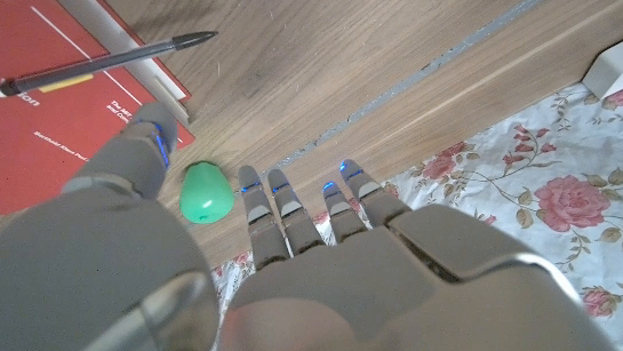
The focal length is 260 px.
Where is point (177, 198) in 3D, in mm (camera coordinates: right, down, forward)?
(-218, 35, 410)

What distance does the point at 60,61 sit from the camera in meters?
0.17

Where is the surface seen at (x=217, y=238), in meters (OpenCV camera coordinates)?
(-0.223, 0.138, 0.598)

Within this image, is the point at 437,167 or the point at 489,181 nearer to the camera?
the point at 489,181

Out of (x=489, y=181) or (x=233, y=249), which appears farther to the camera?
(x=233, y=249)

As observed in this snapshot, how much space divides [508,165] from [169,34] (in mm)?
539

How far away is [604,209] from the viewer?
375 millimetres

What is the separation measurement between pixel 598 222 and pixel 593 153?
110mm

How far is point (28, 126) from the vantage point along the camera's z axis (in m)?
0.20

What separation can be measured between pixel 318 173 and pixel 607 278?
0.43 metres

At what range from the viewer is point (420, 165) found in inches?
22.09

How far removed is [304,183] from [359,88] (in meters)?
0.21

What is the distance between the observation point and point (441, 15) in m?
0.27

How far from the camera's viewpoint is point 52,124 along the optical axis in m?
0.20

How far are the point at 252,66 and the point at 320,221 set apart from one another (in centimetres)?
44.8

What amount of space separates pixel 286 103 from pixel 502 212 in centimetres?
40.1

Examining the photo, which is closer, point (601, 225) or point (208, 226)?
point (601, 225)

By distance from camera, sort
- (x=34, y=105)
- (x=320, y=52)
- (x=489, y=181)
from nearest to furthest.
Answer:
1. (x=34, y=105)
2. (x=320, y=52)
3. (x=489, y=181)

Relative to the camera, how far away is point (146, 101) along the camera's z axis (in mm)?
212

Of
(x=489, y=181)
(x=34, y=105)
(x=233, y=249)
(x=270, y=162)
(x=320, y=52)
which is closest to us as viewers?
(x=34, y=105)

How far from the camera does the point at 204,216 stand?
0.33 m

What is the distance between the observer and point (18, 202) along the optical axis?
26.4cm

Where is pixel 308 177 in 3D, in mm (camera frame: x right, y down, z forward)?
(-7, 5, 475)
